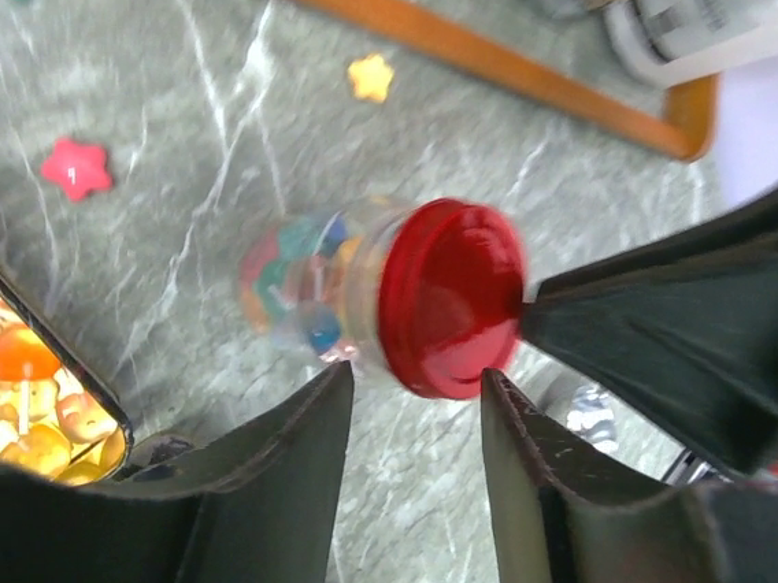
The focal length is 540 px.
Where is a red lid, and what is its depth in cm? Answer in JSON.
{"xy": [452, 283], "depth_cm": 16.4}
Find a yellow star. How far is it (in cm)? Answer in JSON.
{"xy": [370, 74], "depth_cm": 27.8}
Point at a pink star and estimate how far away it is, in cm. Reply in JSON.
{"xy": [74, 166], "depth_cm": 21.0}
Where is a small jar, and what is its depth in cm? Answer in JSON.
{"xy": [393, 286], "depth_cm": 15.1}
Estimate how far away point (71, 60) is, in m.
0.216
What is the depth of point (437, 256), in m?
0.157
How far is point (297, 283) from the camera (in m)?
0.204
